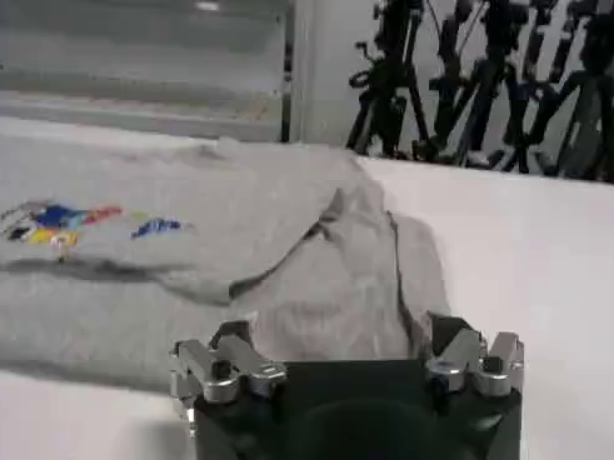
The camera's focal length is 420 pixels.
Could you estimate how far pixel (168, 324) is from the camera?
23.3 cm
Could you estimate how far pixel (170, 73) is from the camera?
125.8 cm
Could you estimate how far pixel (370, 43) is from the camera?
129.3 cm
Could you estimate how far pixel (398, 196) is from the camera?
43.8 cm
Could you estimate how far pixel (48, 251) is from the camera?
28.1 cm
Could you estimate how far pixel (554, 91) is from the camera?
111.3 cm
